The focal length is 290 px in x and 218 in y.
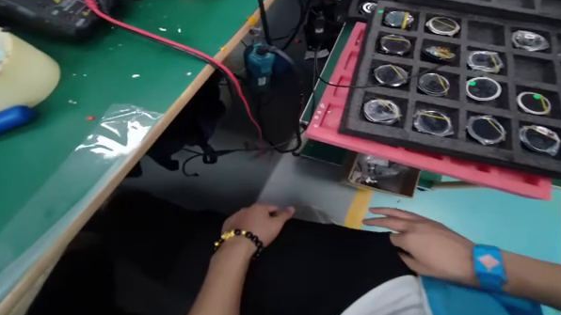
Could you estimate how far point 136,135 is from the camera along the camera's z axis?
0.230 m

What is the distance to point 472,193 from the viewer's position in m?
0.976

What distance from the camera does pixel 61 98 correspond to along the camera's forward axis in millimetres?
241

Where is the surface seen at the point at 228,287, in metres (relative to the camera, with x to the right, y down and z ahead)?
(-0.059, 0.189, 0.420)

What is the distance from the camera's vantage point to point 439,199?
993mm

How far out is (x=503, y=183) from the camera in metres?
0.455

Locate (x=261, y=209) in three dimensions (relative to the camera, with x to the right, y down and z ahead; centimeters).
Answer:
(-3.0, 10.4, 53.3)

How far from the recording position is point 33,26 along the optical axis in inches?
8.33

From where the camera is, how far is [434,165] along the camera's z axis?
45.8 cm

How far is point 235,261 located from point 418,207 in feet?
2.494

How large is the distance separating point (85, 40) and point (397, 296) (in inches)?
20.14

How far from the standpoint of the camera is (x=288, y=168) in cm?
103.0

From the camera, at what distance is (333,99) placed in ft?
1.550

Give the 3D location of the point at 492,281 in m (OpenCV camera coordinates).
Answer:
(0.230, 0.169, 0.382)

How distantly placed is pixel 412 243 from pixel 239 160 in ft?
2.022
